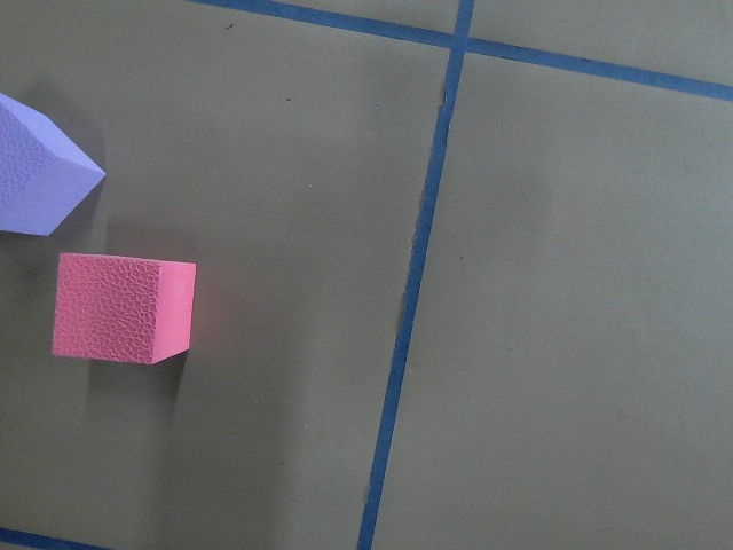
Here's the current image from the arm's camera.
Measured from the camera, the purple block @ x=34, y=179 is 312mm away.
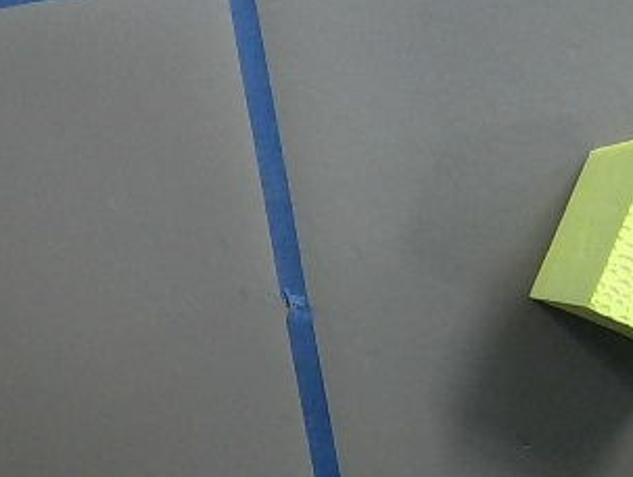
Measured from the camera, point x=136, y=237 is 364mm away.
